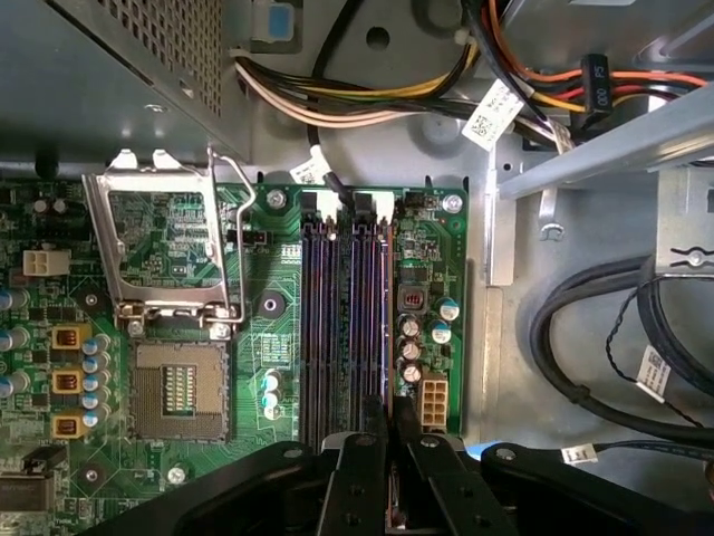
Is the end latches near 326,201 more distant from the camera than 4 inches? Yep.
Give the depth of the ram near 389,336 relative to the camera. In inches, please. Round it. 7
So how far is the end latches near 326,201 from the ram near 389,336? In inches, please. Round it. 2
